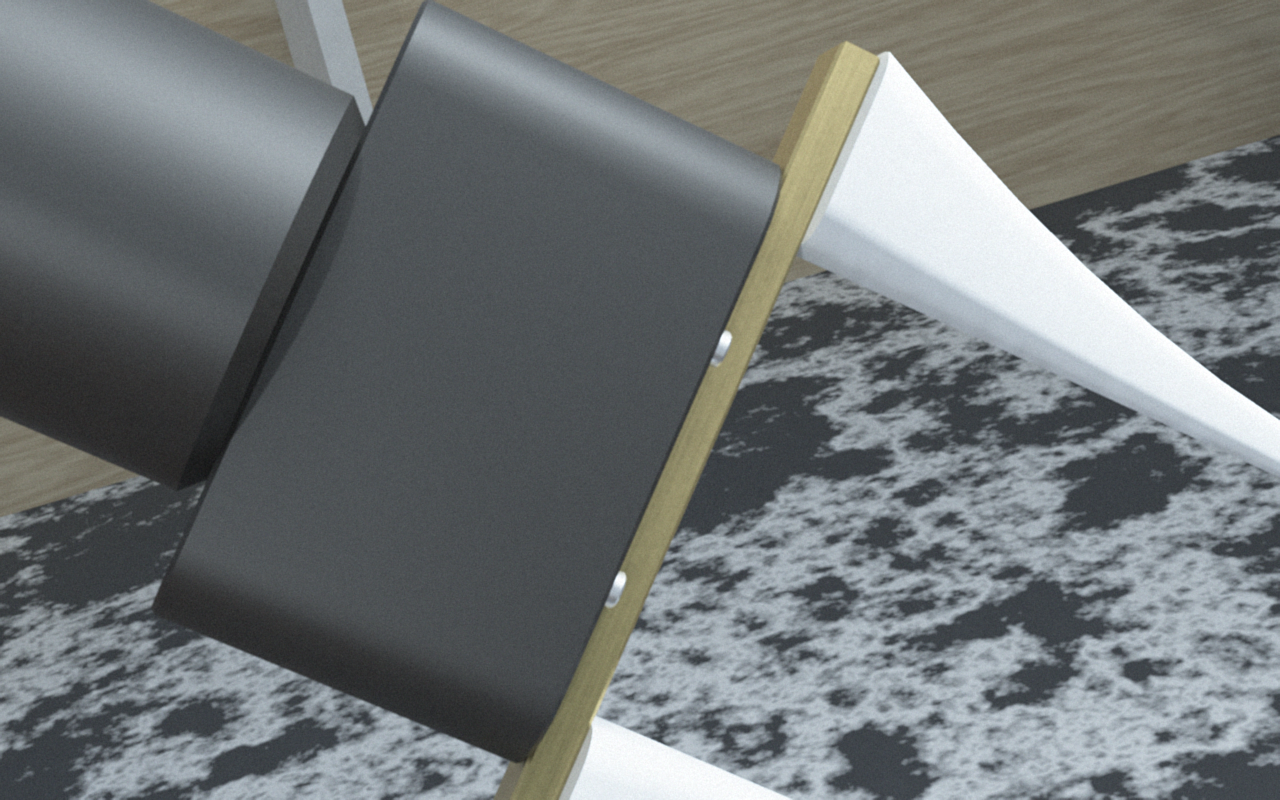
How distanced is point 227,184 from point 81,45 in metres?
0.02

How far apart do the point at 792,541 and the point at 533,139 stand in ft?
7.36

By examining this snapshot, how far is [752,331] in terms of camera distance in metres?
0.27

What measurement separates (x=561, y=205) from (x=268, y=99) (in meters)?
0.04

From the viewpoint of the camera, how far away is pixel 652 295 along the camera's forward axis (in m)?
0.26

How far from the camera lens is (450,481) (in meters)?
0.25

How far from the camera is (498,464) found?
0.25 metres

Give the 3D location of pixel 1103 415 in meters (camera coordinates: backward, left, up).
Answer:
(-2.618, -0.601, -0.020)

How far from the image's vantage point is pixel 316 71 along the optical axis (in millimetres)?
2748

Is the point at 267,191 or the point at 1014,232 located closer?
the point at 267,191

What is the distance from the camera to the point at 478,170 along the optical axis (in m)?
0.25

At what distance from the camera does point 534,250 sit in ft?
0.83

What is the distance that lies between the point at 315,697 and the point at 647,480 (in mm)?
2188

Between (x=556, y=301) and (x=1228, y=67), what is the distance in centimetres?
354.0

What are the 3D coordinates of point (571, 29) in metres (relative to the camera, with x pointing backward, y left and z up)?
(-3.307, 0.112, 0.607)

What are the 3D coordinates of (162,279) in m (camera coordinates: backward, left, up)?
(-0.232, 0.055, 0.014)

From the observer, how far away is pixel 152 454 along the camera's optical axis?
245 mm

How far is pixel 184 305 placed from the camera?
0.765 ft

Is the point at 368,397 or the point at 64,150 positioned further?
the point at 368,397

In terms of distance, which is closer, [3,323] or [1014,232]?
[3,323]

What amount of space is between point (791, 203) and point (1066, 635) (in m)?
1.89
